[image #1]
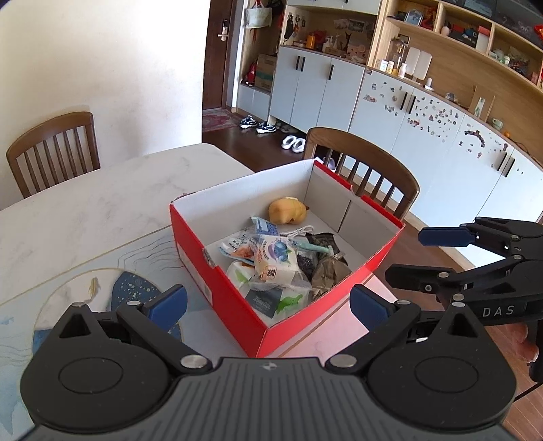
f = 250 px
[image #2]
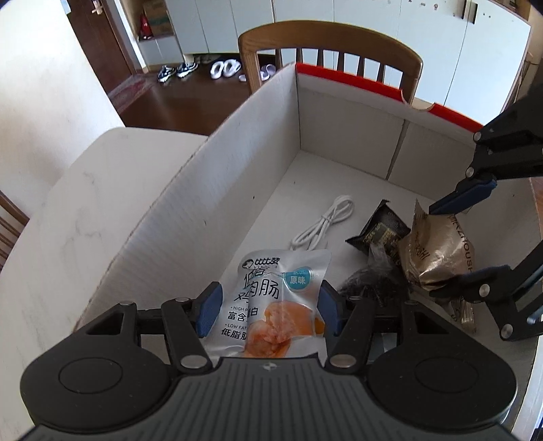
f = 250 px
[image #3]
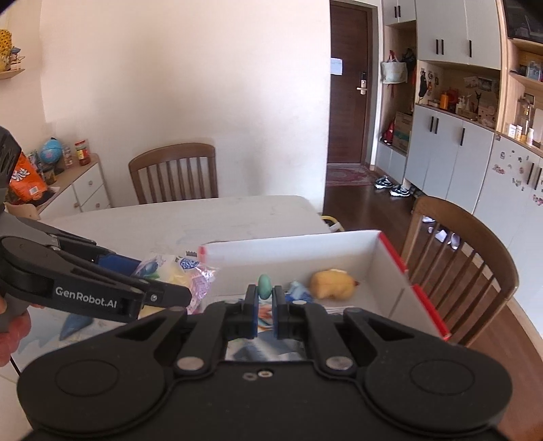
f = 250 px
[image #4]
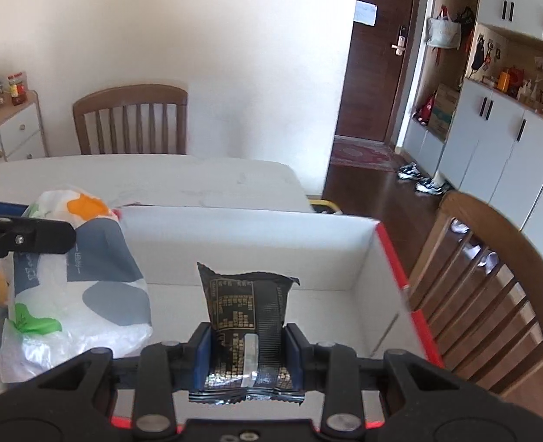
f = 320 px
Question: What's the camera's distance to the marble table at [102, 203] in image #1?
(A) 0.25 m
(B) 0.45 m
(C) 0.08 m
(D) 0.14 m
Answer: (B) 0.45 m

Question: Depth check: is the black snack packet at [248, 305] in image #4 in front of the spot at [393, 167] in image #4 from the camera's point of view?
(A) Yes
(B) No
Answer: (A) Yes

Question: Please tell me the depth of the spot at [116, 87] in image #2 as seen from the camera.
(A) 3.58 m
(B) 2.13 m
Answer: (B) 2.13 m

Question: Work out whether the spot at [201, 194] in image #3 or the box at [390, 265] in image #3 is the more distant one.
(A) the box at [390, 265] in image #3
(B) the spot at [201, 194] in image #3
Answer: (B) the spot at [201, 194] in image #3

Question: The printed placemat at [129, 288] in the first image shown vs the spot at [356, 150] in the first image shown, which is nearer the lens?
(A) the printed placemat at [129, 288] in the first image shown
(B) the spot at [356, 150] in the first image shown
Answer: (A) the printed placemat at [129, 288] in the first image shown

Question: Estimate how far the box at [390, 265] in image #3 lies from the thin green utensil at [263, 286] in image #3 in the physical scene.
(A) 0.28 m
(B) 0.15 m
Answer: (A) 0.28 m

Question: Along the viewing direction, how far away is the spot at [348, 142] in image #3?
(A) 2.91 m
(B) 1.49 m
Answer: (A) 2.91 m

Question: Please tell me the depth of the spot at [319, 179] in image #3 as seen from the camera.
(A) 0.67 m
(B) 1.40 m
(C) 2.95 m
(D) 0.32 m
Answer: (B) 1.40 m

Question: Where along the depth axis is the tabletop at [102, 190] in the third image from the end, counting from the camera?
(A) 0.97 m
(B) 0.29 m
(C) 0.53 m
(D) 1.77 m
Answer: (B) 0.29 m

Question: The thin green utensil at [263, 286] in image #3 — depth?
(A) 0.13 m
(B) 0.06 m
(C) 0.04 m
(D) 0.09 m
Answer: (A) 0.13 m

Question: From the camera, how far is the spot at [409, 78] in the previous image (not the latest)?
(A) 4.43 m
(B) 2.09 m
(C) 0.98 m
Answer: (B) 2.09 m

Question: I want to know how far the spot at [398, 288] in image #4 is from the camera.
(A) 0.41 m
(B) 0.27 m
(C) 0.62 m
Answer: (B) 0.27 m

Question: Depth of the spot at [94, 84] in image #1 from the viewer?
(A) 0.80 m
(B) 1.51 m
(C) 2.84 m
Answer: (A) 0.80 m

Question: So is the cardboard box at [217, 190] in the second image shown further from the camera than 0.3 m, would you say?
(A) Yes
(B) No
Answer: (B) No

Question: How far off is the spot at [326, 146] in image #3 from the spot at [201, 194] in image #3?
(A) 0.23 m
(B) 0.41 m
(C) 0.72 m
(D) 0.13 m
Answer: (C) 0.72 m

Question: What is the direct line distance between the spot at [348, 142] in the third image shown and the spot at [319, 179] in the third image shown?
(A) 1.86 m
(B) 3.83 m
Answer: (A) 1.86 m

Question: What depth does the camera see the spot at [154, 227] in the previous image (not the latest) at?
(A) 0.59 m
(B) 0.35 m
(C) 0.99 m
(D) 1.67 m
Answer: (A) 0.59 m

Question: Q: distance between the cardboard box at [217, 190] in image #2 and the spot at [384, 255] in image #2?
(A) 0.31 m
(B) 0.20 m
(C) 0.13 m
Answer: (C) 0.13 m

